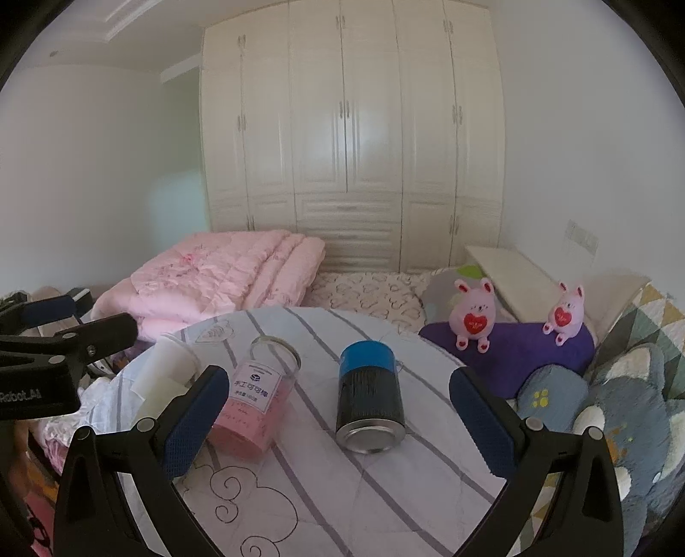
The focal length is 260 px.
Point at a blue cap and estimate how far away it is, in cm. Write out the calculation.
Pixel: (367, 356)
Endpoints: (340, 359), (394, 355)
Span in pixels = √((394 - 340)² + (359 - 355)²) = 54 px
Physical span ≈ 6.0 cm
Depth = focal length × physical span / span in pixels = 260 × 6.0 / 54 = 28.9 cm
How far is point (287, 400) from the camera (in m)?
0.287
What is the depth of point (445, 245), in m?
1.828
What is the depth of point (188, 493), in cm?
16.8
